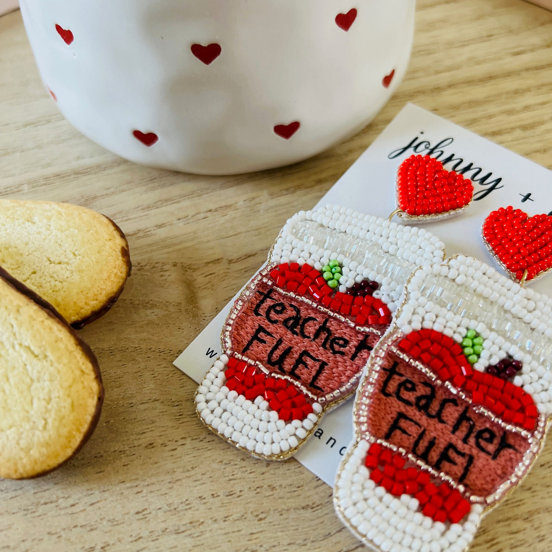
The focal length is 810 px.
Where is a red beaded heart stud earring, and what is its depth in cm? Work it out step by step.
Location: (430, 190)
Edges: (397, 186), (472, 197)
Apparent size = sqrt((472 - 397)^2 + (197 - 186)^2) = 76 px
Real size: about 1.7 cm
Depth = focal length * real size / apparent size = 810 * 1.7 / 76 = 18.1 cm
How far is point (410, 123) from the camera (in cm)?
20.1
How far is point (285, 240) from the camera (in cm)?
17.5
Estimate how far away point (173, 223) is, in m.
0.190
